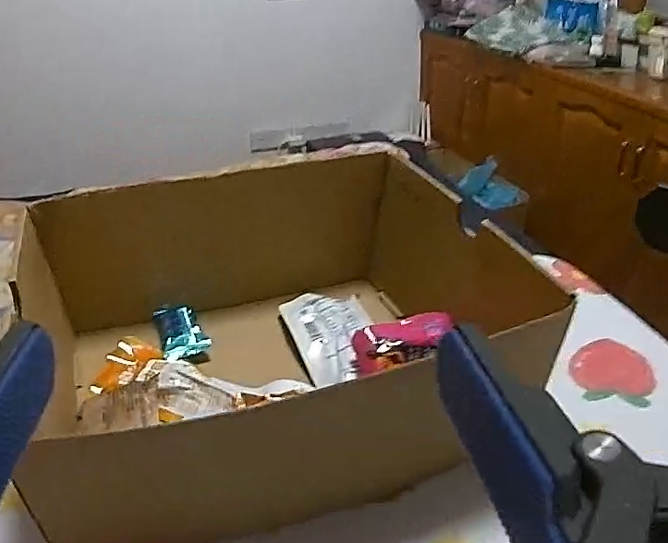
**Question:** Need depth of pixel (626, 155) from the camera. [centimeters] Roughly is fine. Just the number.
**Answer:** 140

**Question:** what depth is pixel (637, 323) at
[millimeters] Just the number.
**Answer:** 470

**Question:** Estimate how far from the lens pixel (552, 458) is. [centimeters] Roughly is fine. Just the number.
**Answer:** 8

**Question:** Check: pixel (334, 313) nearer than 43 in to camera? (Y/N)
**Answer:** Y

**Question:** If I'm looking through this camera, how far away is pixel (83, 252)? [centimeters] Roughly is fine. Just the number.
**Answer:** 41

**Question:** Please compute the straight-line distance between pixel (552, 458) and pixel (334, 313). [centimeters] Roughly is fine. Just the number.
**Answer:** 37

